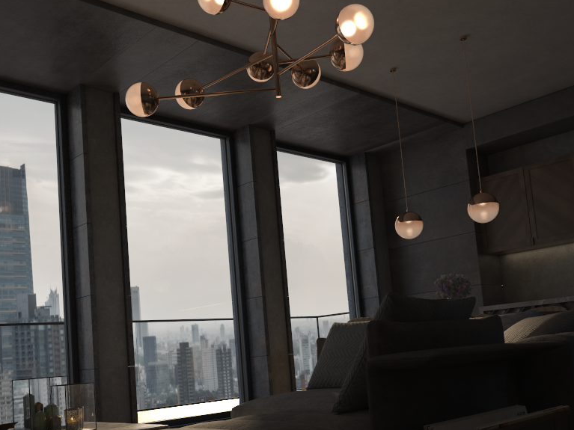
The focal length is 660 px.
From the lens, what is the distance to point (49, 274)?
5.39 metres

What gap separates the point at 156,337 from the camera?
598 centimetres

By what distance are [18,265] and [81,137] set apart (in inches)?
47.0

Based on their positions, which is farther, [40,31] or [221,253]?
[221,253]

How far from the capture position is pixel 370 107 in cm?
686

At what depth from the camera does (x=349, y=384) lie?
230 cm

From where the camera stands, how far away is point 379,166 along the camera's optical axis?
28.1 feet

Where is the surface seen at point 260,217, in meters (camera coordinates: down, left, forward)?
(0.03, 0.27, 6.88)

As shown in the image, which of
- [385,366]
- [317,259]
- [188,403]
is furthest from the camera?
[317,259]

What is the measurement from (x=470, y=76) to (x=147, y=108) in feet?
12.3

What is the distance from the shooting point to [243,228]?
692cm

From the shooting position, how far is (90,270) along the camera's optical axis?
17.5 feet

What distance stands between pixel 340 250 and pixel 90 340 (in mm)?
3687

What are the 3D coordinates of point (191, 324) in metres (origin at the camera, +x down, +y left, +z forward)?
(1.06, 0.92, 6.30)

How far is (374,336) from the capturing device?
6.84 ft

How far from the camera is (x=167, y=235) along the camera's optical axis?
6323mm

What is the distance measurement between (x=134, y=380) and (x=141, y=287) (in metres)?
0.94

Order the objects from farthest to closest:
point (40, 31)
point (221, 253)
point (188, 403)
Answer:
1. point (221, 253)
2. point (188, 403)
3. point (40, 31)

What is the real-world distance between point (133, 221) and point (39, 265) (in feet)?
3.37

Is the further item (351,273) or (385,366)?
(351,273)

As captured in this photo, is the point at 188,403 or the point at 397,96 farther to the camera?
the point at 397,96

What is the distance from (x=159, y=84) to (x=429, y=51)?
2.33 meters

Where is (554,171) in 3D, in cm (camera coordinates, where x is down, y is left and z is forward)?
(-44, -278, 713)
